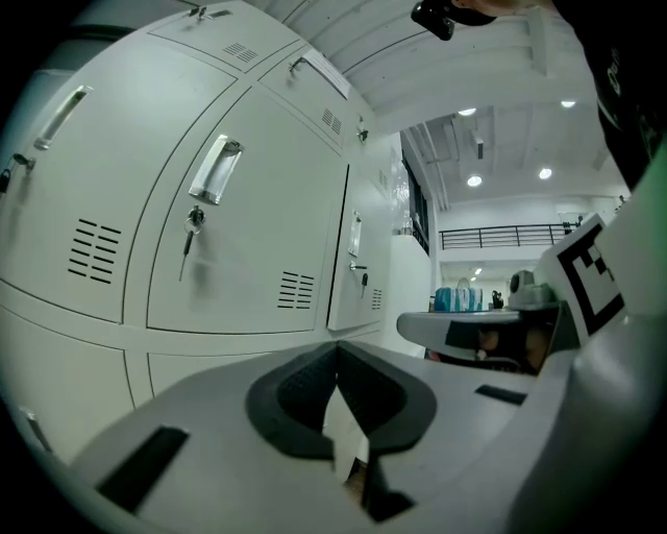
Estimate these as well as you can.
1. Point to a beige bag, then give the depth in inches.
not in this picture
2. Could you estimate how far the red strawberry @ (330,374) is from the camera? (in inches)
can't see any red strawberry
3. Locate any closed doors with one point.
(251,241)
